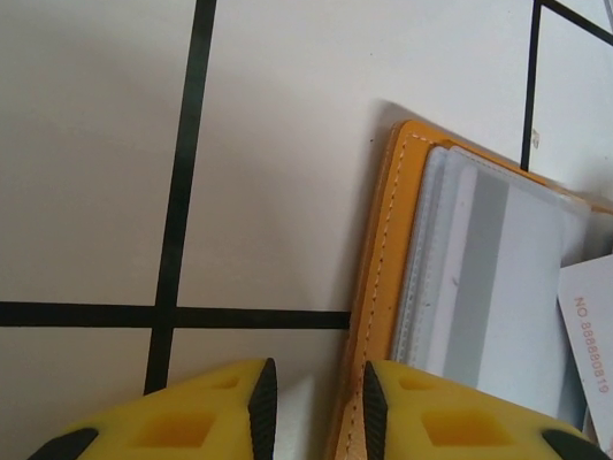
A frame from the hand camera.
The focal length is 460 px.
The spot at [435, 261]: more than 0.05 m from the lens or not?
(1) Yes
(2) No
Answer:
1
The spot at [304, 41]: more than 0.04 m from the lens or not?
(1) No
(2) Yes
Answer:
2
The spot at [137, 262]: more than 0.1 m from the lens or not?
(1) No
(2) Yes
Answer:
1
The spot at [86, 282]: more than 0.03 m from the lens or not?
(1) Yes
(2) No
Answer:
1
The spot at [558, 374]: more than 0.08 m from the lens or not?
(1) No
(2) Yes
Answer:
2
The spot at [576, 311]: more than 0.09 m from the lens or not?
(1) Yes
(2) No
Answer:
1
